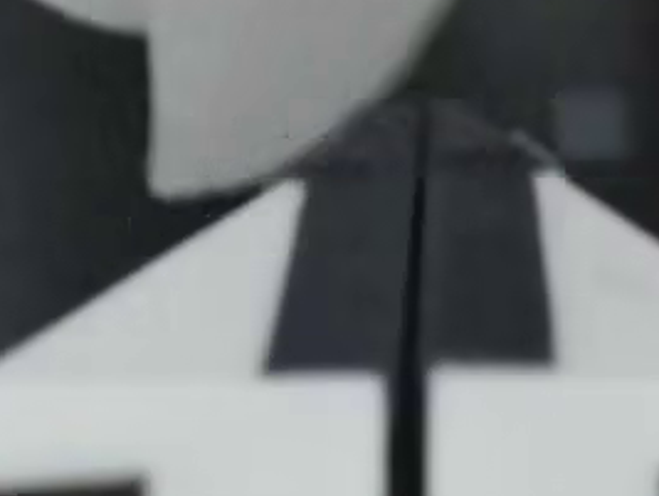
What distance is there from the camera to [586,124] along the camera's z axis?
1.404ft

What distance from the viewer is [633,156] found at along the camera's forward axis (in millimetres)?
428

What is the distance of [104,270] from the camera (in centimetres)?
40.6

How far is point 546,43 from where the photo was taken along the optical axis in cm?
43.2

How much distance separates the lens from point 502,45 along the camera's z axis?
1.410 feet

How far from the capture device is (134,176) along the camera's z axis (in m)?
0.41
